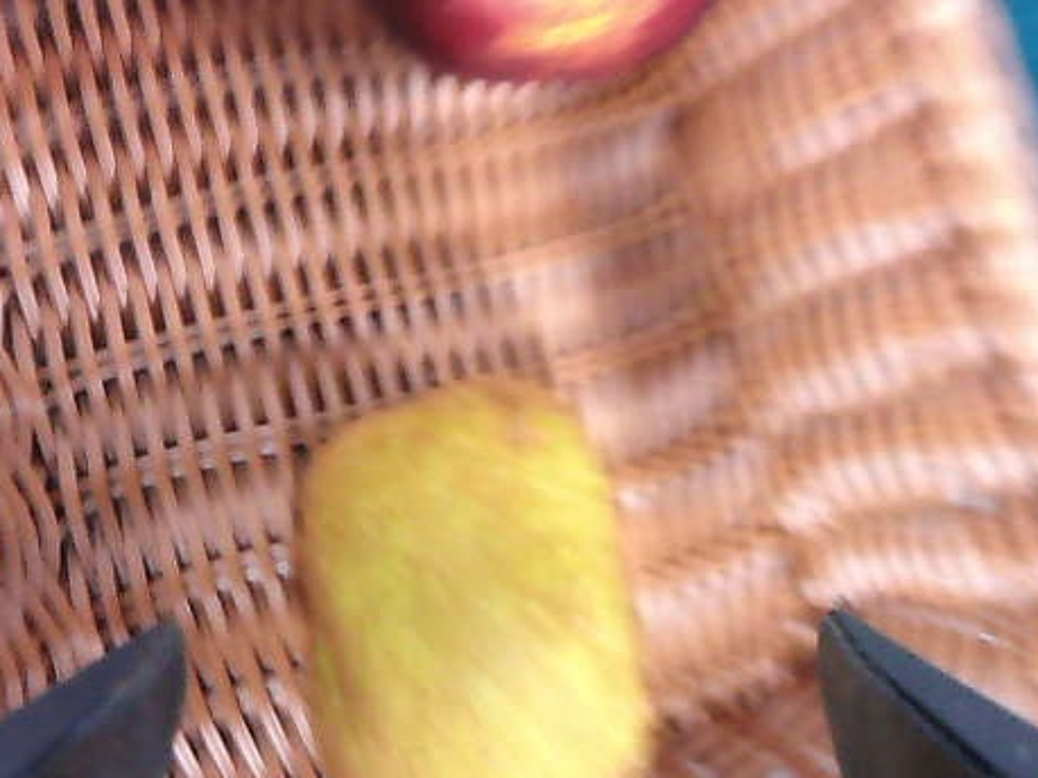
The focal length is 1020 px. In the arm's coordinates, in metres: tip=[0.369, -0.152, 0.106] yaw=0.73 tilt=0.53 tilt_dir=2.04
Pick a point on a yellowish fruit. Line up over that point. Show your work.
Yellowish fruit: pixel (471, 614)
Spot straight below the gripper: (494, 635)
Offset right in the image: about -0.003 m
Offset up in the image: about 0.003 m
Image right, in the arm's axes = (cos(yaw), sin(yaw)) = (cos(0.73), sin(0.73)) = (0.745, 0.667)
Image up, in the arm's axes = (-sin(yaw), cos(yaw)) = (-0.667, 0.745)
Move = offset right * image right + offset up * image up = -0.003 * (0.745, 0.667) + 0.003 * (-0.667, 0.745) = (-0.004, 0.000) m
Goal = tip + move = (0.369, -0.152) + (-0.004, 0.000) = (0.365, -0.152) m
Length of the move = sqrt((-0.004)^2 + 0.000^2) = 0.004 m
Already lined up (within 0.02 m)? 0.004 < 0.02, so yes
